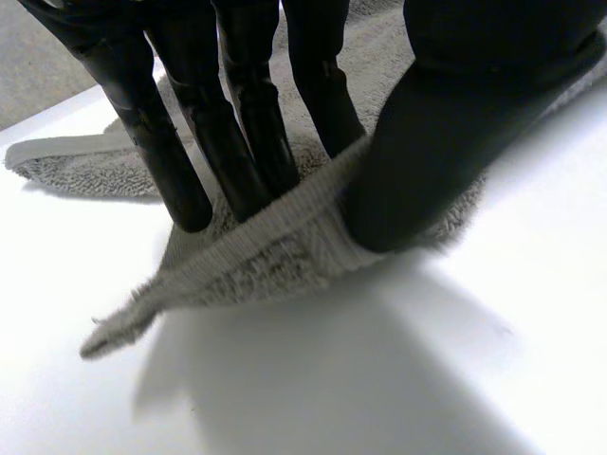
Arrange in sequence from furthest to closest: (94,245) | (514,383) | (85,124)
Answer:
(85,124)
(94,245)
(514,383)

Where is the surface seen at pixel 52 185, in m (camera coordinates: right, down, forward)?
(-0.186, -0.033, 0.272)

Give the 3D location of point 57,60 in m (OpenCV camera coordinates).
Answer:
(-0.402, -0.278, 0.601)

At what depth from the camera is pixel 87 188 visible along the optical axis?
25.8 cm

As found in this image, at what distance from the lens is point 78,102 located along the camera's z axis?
22.78 inches

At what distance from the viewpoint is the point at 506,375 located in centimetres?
13.4

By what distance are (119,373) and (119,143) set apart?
170mm

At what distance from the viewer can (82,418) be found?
0.497 ft

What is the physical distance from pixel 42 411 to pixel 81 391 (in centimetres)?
1.7

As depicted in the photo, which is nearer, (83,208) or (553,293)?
(553,293)

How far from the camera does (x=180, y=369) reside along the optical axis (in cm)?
15.7

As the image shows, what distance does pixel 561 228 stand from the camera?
0.17 m

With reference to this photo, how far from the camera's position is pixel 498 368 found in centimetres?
13.6

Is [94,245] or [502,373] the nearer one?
[502,373]

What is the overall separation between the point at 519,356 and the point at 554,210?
0.261 ft

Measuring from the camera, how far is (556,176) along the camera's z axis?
0.625ft

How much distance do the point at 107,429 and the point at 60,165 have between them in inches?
8.02

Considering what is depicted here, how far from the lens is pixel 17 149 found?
0.948 ft

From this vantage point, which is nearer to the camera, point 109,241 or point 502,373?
point 502,373

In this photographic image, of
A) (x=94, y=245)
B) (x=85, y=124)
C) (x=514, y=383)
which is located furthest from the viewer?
(x=85, y=124)

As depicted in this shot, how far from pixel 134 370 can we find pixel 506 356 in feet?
0.50

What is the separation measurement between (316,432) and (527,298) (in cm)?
10.0

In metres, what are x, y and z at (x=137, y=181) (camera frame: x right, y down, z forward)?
(-0.108, -0.032, 0.241)
